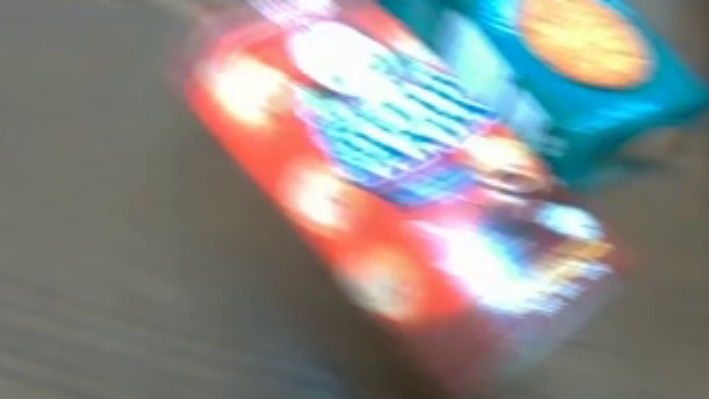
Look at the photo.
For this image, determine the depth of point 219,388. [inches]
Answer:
8.3 in.
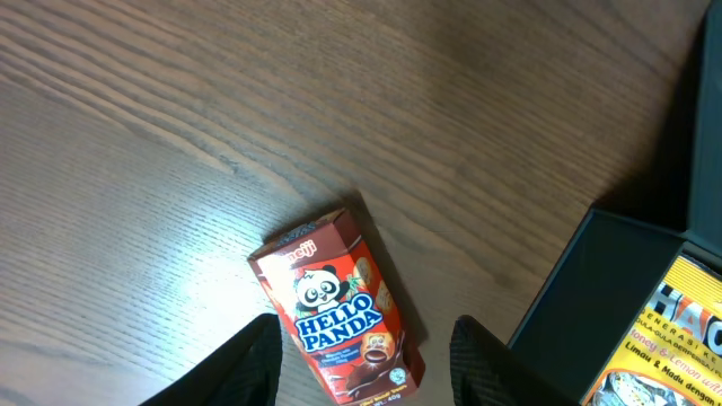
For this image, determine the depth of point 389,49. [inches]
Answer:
10.2 in.
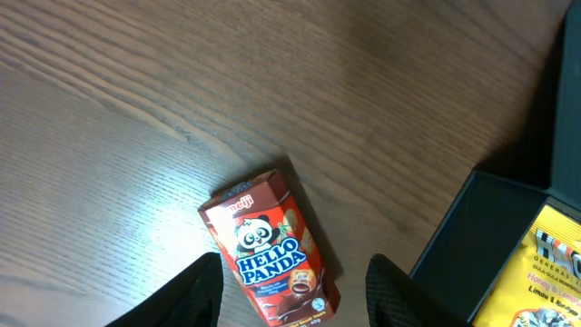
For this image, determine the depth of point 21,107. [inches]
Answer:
10.0 in.
